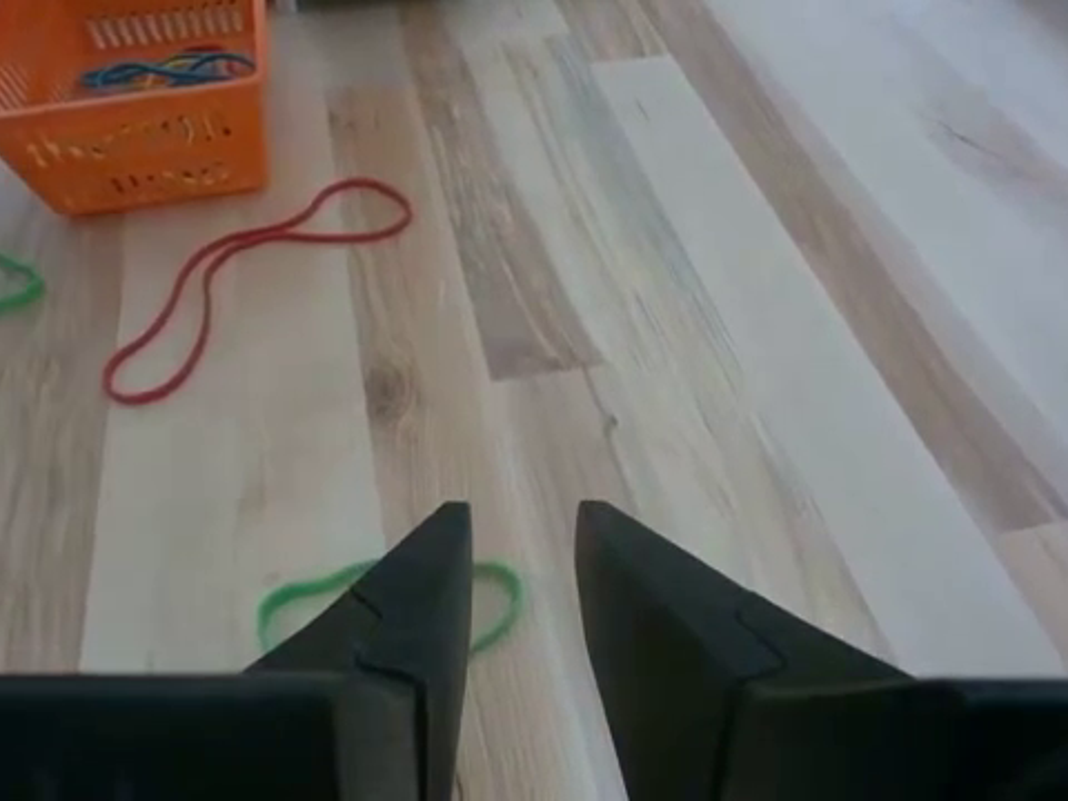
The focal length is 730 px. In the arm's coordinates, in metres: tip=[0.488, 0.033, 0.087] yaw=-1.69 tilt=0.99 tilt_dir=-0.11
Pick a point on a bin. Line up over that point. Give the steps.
Bin: pixel (123, 101)
Spot straight below the gripper: (502, 699)
Error right in the picture: about -0.130 m
Error up in the picture: about 0.186 m
Picture right, in the arm's axes = (cos(yaw), sin(yaw)) = (cos(-1.69), sin(-1.69)) = (-0.119, -0.993)
Picture up, in the arm's axes = (-sin(yaw), cos(yaw)) = (0.993, -0.119)
Move = error right * picture right + error up * picture up = -0.130 * (-0.119, -0.993) + 0.186 * (0.993, -0.119) = (0.200, 0.107) m
Target = tip + move = (0.488, 0.033) + (0.200, 0.107) = (0.688, 0.140) m
Distance to move = sqrt(0.200^2 + 0.107^2) = 0.227 m
Already lined up (within 0.02 m)? 0.227 >= 0.02, so no
